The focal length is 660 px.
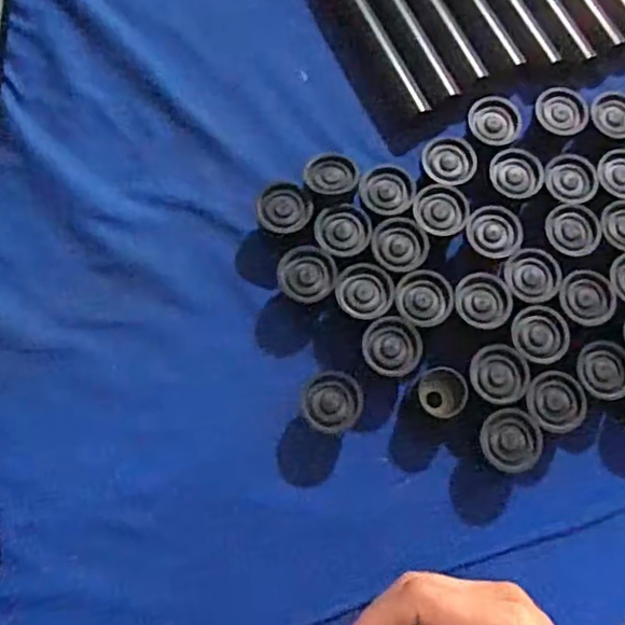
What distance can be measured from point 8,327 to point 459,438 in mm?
280

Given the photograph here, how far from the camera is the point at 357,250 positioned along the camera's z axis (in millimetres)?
405

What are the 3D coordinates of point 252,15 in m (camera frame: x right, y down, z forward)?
(-0.041, -0.217, 0.483)

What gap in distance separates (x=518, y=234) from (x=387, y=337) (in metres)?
0.108

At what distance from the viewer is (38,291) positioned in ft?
1.383

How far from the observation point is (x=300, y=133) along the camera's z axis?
0.457 m

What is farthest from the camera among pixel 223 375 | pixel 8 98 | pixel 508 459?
pixel 8 98

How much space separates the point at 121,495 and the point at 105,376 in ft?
0.231

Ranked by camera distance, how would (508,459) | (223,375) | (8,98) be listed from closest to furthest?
(508,459), (223,375), (8,98)

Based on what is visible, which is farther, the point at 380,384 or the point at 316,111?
the point at 316,111

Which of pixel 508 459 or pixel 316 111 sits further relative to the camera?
pixel 316 111

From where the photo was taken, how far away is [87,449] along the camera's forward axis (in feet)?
1.314

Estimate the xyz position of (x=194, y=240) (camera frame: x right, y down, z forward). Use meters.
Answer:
(-0.074, -0.047, 0.435)

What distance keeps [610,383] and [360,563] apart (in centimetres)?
18.2

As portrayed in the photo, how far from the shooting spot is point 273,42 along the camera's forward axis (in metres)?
0.477

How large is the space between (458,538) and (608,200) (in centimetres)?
23.2

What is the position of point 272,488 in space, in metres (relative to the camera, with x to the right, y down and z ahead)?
(-0.022, 0.104, 0.397)

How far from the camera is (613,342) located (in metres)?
0.389

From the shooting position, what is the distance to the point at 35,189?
439 mm

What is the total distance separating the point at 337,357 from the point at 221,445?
0.088 meters

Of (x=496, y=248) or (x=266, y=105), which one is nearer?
(x=496, y=248)

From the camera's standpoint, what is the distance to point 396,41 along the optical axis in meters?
0.460

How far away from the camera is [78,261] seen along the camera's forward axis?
430 mm
